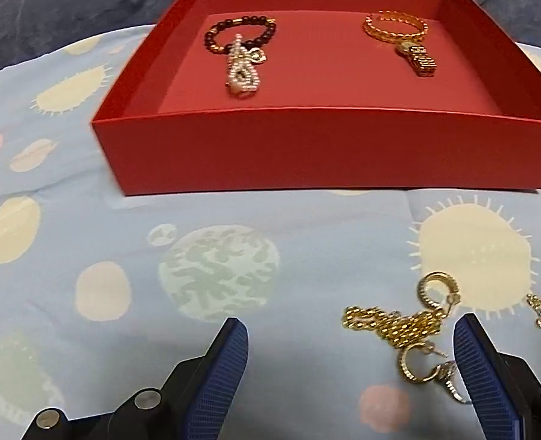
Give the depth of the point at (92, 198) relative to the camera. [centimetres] 19.0 cm.
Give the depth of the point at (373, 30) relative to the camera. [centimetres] 28.0 cm.
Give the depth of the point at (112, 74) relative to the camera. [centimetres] 26.9 cm.
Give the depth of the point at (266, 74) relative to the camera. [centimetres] 25.2 cm.
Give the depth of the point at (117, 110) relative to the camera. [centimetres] 17.6 cm.
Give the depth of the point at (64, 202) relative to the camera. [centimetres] 18.9 cm.
